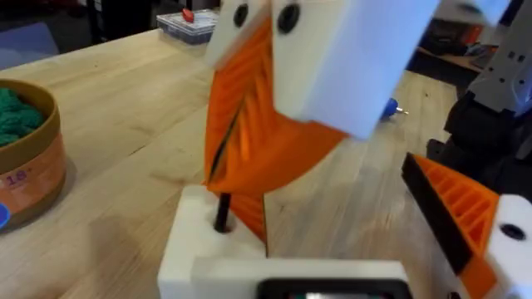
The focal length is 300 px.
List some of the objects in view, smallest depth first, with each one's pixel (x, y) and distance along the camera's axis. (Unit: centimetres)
blue screwdriver: [391, 108], 60.0 cm
red object: [188, 15], 78.7 cm

